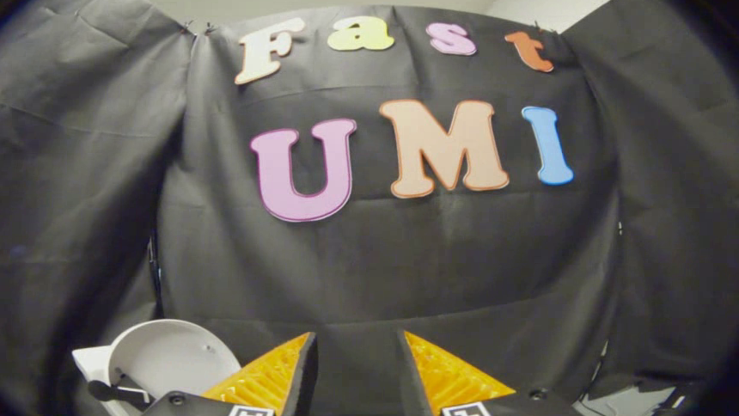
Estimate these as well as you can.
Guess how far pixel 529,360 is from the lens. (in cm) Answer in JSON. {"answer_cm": 61.4}
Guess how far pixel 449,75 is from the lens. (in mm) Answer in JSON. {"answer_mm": 759}
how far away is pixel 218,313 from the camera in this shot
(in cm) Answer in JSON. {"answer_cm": 64.3}
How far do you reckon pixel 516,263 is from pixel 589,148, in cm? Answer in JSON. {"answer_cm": 57.9}
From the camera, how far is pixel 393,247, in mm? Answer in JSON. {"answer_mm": 678}
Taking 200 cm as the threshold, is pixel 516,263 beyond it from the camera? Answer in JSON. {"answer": false}
